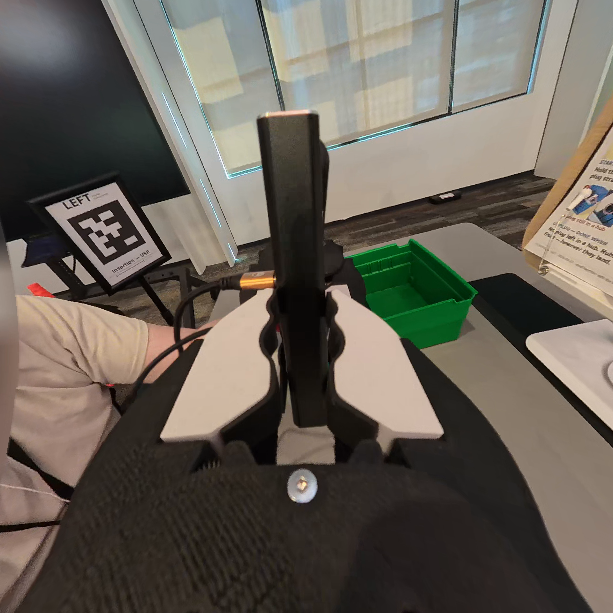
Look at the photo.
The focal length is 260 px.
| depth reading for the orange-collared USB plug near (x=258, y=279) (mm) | 139 |
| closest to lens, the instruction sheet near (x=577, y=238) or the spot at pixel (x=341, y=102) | instruction sheet near (x=577, y=238) |
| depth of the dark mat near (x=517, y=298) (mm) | 474 |
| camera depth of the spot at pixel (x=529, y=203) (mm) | 2286 |
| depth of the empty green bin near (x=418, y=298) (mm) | 535 |
